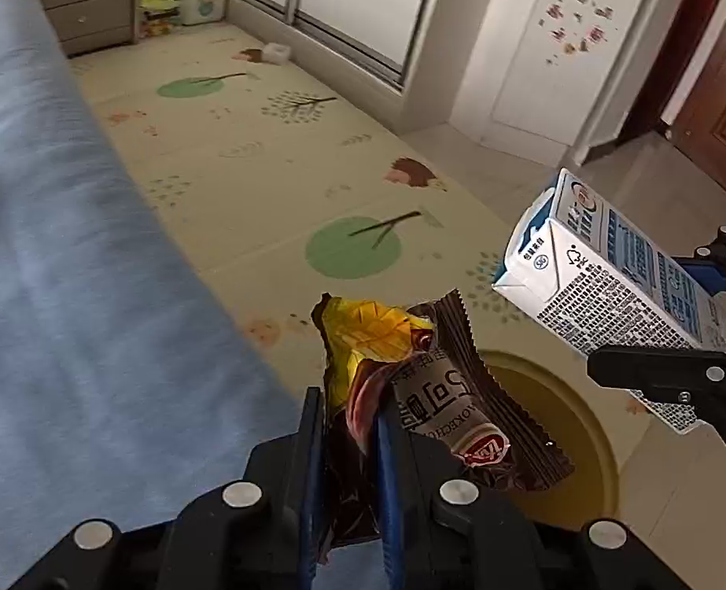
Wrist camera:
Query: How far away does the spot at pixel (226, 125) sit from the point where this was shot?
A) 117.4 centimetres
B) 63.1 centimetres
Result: A)
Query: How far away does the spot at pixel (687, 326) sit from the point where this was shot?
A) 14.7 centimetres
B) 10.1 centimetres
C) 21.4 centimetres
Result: A)
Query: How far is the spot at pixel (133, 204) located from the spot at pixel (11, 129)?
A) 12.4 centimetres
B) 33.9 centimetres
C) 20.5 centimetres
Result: A)
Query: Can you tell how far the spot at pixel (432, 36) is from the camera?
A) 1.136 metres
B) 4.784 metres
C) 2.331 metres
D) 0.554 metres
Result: A)
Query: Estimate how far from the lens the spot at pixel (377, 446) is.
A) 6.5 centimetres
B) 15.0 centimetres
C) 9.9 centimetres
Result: C)
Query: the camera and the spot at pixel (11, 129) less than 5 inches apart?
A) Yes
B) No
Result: B)
